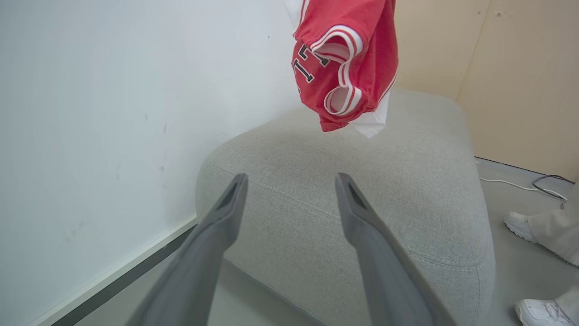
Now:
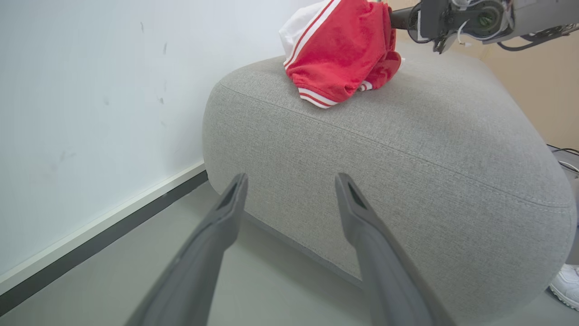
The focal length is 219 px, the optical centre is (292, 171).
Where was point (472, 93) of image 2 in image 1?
[411, 160]
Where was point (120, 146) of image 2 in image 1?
[128, 210]
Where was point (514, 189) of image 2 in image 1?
[427, 252]
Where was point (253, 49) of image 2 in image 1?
[241, 116]
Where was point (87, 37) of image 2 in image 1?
[104, 134]
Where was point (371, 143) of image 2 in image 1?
[318, 214]
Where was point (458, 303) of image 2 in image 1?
out of view
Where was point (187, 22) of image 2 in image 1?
[183, 108]
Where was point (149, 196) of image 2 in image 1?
[151, 248]
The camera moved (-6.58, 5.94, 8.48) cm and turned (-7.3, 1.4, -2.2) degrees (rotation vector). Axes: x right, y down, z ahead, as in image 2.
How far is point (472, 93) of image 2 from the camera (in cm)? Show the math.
In image 1: (411, 160)
Lens distortion: too large to triangulate
Depth: about 34.6 cm
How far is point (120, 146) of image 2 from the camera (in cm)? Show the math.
In image 1: (128, 210)
Lens distortion: too large to triangulate
Depth: about 39.2 cm
